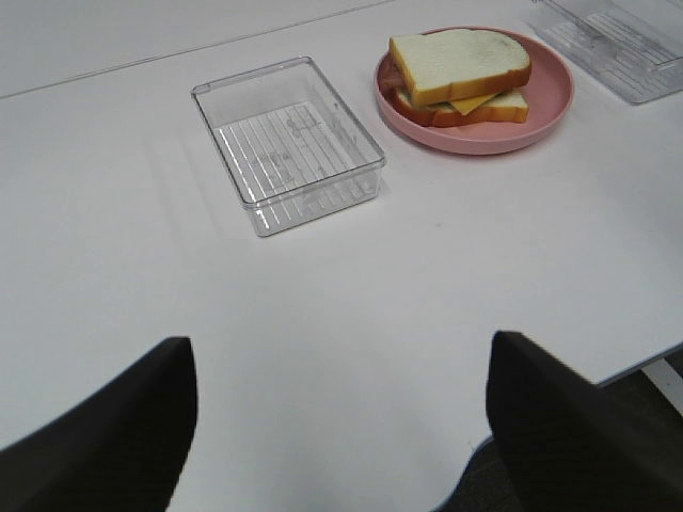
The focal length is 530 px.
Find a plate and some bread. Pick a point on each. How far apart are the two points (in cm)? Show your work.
Plate: pixel (549, 91), depth ~ 57.4 cm
Bread: pixel (456, 63), depth ~ 54.4 cm
Offset across the image ~ 10.9 cm
Depth offset = 57.4 - 54.4 = 3.0 cm
Distance = sqrt(offset across the image**2 + depth offset**2) = sqrt(10.9**2 + 3.0**2) = 11.3 cm
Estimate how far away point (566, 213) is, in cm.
47.8
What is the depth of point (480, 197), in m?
0.49
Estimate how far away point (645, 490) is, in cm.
6.4
